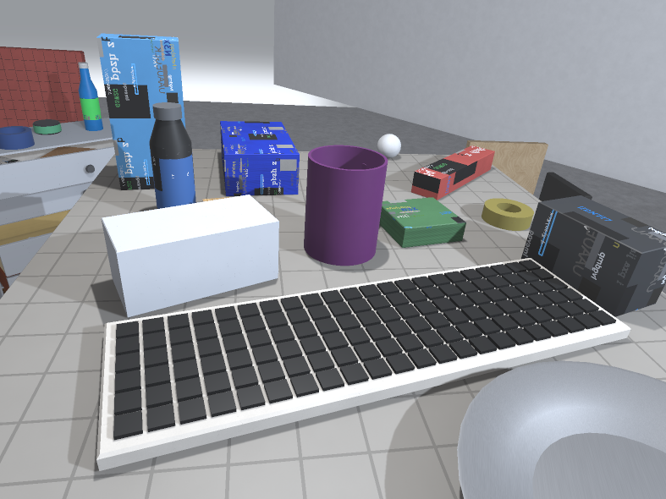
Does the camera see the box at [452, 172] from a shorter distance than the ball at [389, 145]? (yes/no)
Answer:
Yes
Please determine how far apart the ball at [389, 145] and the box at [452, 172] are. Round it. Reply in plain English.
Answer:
approx 16cm
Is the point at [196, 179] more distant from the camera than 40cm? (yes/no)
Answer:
Yes
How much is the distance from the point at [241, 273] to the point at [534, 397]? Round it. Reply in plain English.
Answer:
Close to 27cm.
